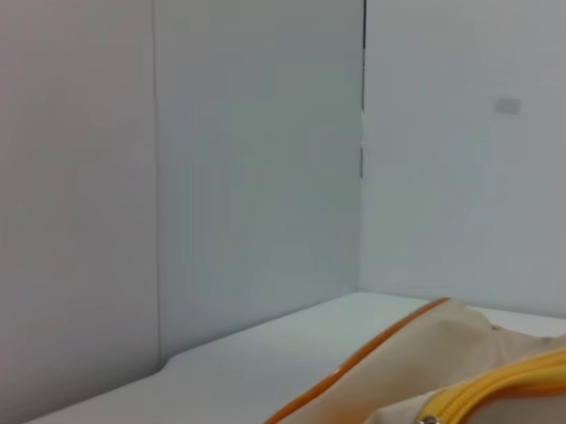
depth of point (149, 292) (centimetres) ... 59.1
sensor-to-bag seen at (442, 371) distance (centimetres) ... 24.8
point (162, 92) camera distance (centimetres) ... 59.4
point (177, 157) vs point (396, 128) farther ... point (396, 128)
